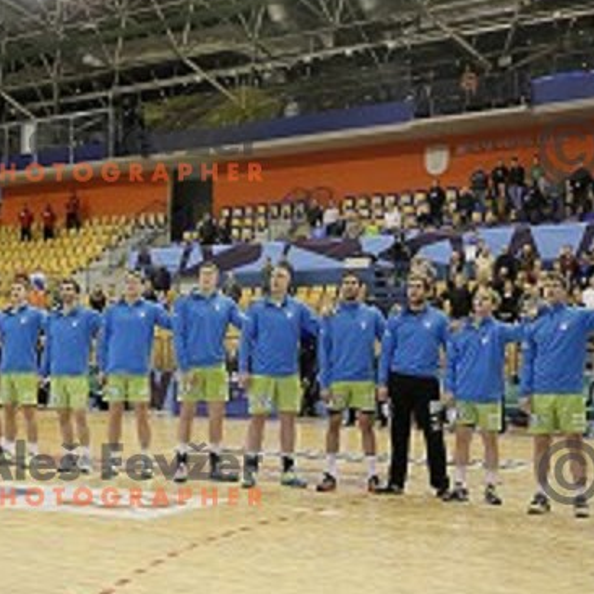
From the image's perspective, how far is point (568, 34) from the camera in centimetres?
2251

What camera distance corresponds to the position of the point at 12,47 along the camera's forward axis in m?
26.8

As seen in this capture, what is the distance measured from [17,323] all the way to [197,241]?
33.1 ft

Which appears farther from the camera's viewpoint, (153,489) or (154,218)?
(154,218)

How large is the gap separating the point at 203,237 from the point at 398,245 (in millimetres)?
3922

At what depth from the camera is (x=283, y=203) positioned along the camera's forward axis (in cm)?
2434

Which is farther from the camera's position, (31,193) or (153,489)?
(31,193)

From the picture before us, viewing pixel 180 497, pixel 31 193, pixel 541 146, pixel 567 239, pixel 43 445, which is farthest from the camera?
pixel 31 193

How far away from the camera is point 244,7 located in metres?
23.3

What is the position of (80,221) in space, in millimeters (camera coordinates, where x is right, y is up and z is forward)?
(-4196, 1464, 22036)

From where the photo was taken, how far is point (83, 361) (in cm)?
959

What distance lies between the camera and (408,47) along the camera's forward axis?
25.3 meters

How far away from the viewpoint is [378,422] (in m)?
15.4

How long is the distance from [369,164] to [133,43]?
22.5 ft

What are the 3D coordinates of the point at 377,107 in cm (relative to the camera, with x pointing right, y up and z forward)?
(158, 373, 2276)

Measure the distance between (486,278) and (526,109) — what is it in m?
6.86

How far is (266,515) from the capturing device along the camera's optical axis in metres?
7.78

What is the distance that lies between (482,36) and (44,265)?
1186 cm

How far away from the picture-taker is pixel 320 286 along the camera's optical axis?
18.6 metres

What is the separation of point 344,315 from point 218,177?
1672cm

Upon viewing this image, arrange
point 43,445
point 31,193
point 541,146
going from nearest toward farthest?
point 43,445, point 541,146, point 31,193

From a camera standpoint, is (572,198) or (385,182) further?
(385,182)

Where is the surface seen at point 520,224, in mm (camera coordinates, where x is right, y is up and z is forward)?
(3509, 1137, 18264)
